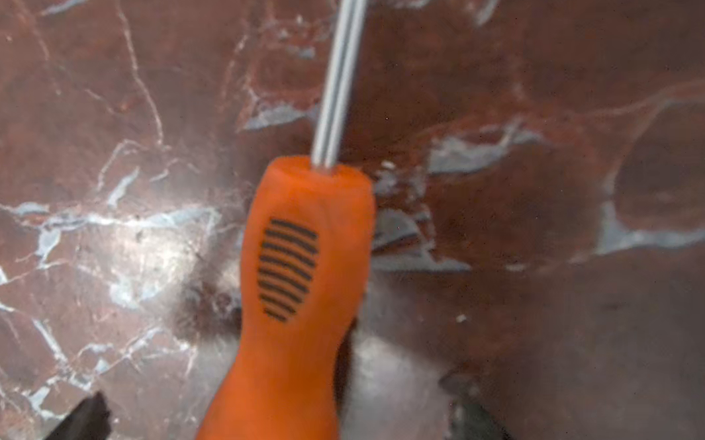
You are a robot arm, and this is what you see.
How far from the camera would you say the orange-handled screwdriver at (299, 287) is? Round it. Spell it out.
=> eight centimetres
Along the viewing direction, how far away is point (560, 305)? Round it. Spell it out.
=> nine centimetres
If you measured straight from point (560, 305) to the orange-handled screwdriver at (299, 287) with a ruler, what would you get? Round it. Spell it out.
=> five centimetres
